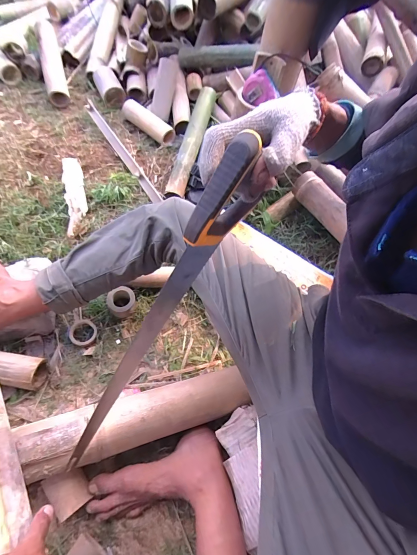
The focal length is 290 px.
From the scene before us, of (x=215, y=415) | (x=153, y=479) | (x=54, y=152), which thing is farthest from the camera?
(x=54, y=152)

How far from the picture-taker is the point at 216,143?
11.54 inches

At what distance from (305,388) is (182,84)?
1085 mm

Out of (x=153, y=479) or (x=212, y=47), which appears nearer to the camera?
(x=153, y=479)

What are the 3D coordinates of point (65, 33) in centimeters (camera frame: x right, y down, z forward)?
(-60.9, -103.8, 125.3)

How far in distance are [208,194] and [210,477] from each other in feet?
1.520

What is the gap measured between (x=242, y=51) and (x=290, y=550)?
1.260 meters

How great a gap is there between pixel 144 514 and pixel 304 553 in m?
0.349

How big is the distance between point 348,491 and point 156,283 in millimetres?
578

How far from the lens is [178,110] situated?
0.991 metres

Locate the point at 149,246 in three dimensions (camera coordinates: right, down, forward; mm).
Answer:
(-118, -63, 590)

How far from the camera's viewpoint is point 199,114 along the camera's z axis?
37.71 inches

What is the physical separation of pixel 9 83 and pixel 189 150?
0.775 metres

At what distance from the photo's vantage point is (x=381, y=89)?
35.97 inches

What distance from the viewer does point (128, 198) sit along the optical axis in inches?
34.87

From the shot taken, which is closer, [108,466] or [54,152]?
[108,466]

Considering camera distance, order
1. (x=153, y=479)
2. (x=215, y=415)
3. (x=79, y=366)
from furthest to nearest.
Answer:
1. (x=79, y=366)
2. (x=215, y=415)
3. (x=153, y=479)

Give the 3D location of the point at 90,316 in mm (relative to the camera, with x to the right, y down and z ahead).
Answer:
(-298, 99, 746)

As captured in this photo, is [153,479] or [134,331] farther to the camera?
[134,331]

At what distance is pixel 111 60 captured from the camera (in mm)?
1118

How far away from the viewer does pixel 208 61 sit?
105.8 centimetres

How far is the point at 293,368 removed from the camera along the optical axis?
17.31 inches

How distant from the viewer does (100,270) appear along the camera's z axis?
1.957ft
